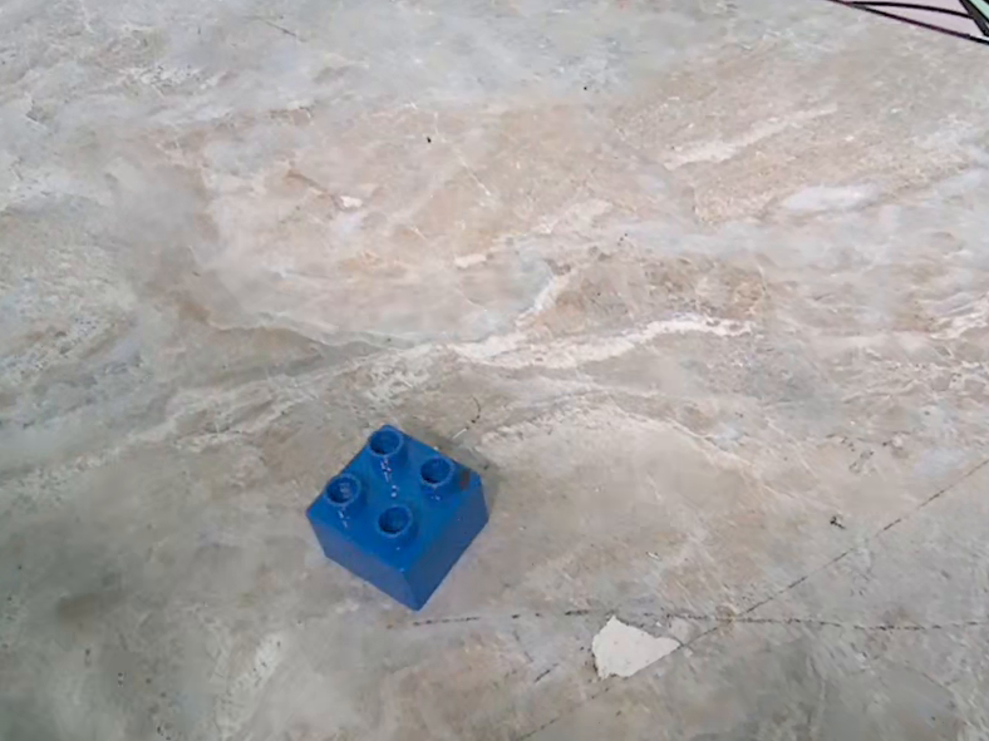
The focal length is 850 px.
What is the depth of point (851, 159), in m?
0.331
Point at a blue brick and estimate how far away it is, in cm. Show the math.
Location: (394, 519)
Edge pixels: (354, 572), (443, 455)
Apparent size = √((443 − 354)² + (572 − 455)²) = 147 px
Physical size ≈ 3.5 cm
Distance = focal length × physical size / apparent size = 850 × 3.5 / 147 = 20.2 cm
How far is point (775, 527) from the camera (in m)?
0.235
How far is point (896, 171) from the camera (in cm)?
32.7
